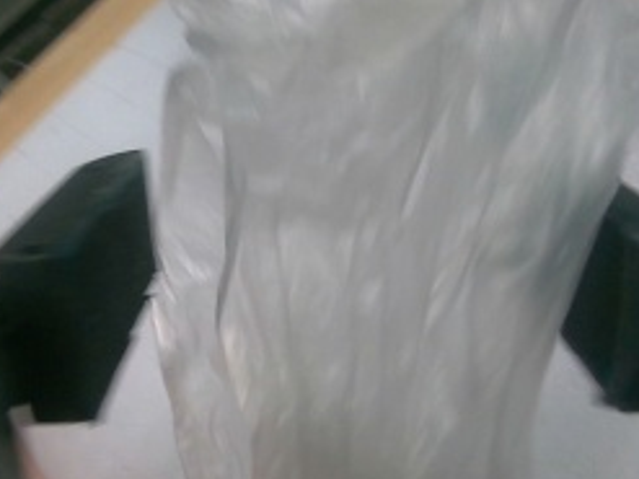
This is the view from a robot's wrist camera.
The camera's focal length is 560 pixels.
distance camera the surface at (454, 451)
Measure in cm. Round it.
16 centimetres, roughly.
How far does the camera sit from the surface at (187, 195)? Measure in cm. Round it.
The camera is 25 centimetres from the surface at (187, 195).
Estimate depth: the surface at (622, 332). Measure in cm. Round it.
Somewhere near 8 centimetres.
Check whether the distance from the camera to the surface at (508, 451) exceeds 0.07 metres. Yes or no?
Yes.
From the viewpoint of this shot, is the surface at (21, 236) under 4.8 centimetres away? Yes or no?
No.
